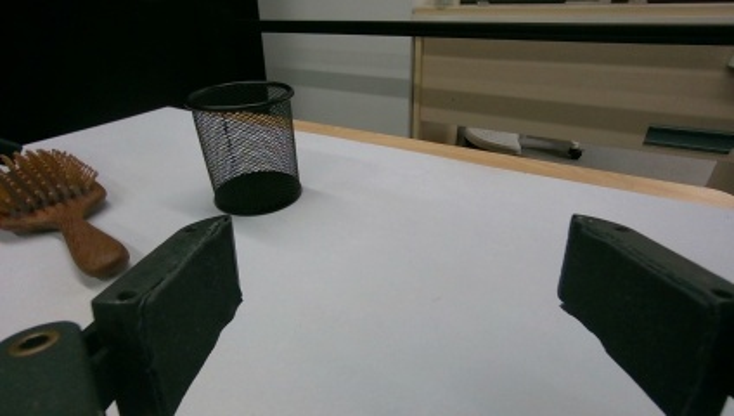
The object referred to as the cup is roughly 127 mm long.
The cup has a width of 76 mm.
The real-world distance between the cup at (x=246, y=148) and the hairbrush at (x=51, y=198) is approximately 183 mm.
